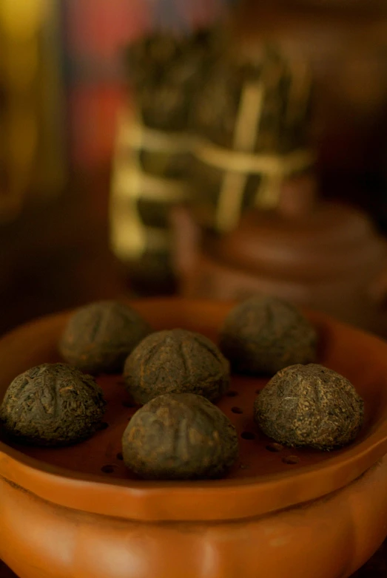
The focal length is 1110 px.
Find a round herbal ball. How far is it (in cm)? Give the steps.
Position in the image: (180, 439)
Endpoints: (122, 439), (236, 439)
Apparent span = 236 - 122 = 114 px
Actual span: about 3.1 cm
Distance from the camera = focal length * actual span / apparent span = 1110 * 3.1 / 114 = 30.2 cm
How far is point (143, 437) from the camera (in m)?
0.303
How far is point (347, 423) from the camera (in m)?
0.318
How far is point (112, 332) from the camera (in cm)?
36.5
